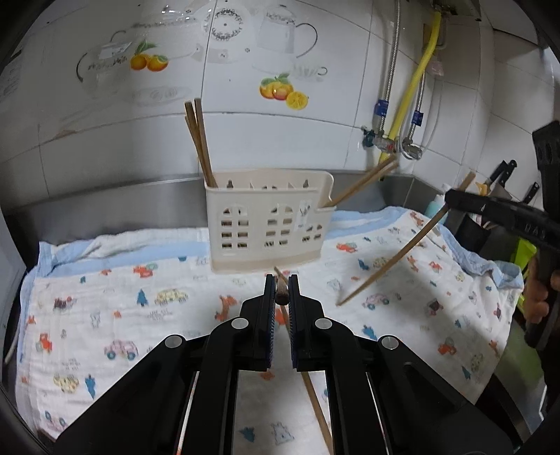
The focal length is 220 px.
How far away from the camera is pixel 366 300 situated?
31.3 centimetres

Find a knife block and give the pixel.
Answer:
[471,234]

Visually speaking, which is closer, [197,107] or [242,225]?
[197,107]

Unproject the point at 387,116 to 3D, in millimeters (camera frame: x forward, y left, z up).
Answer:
(459, -274, 287)

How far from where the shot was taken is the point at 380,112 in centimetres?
41.2

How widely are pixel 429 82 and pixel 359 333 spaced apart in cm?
71.9

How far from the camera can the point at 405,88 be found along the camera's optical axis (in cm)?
42.6

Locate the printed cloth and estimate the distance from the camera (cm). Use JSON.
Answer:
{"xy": [116, 315], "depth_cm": 21.4}

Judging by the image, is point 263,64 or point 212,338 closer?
point 212,338

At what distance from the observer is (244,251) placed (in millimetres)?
314

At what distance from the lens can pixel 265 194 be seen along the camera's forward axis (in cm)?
26.7

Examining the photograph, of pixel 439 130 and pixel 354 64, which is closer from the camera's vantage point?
pixel 354 64

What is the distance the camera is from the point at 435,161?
0.541 meters

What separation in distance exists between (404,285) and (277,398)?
300 mm

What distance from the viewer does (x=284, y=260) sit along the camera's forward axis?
35.0cm

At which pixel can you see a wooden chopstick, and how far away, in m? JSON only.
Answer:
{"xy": [281, 297], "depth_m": 0.121}

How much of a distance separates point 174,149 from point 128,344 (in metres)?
0.308

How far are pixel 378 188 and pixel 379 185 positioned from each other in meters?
0.010

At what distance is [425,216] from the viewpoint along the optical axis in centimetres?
51.9

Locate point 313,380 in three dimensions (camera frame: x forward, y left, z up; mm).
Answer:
(201, -36, -178)

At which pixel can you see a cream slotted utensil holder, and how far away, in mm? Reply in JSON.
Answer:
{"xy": [265, 224], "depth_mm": 296}
